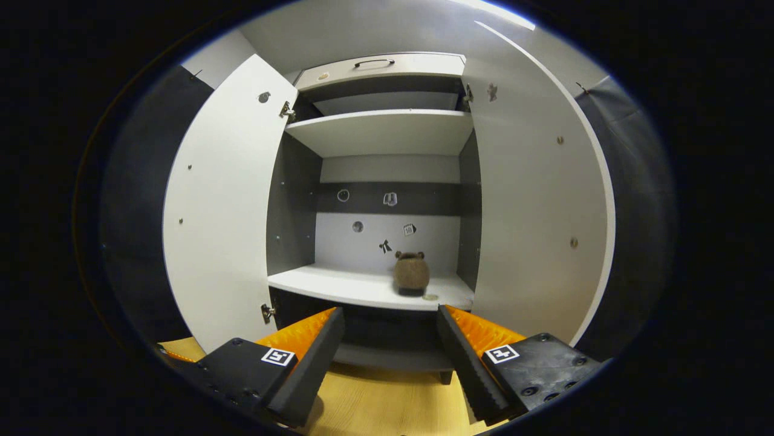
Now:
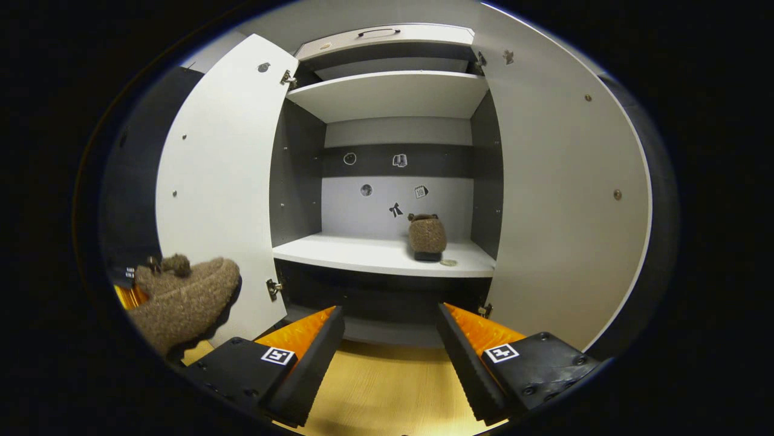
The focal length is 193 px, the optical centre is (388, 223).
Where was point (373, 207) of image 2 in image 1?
[363, 243]
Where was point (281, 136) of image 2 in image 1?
[279, 170]
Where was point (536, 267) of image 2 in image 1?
[507, 302]
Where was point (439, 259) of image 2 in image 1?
[422, 294]
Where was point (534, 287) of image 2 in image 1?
[505, 320]
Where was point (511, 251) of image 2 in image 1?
[488, 283]
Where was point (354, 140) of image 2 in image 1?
[348, 176]
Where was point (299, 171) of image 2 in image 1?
[295, 206]
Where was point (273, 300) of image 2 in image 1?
[266, 323]
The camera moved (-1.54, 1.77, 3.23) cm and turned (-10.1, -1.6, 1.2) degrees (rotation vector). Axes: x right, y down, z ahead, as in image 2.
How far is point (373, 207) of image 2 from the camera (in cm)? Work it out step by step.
In image 1: (363, 243)
Lens distortion: small
Corrected for the turn = (363, 243) rotated by (10.1, 1.6, -1.2) degrees = (369, 209)
Parallax in x = 369 - 373 = -4 px, too small to triangulate
Depth ≈ 60.4 cm
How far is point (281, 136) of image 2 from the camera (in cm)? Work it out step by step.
In image 1: (279, 170)
Lens distortion: too large to triangulate
Depth ≈ 38.0 cm
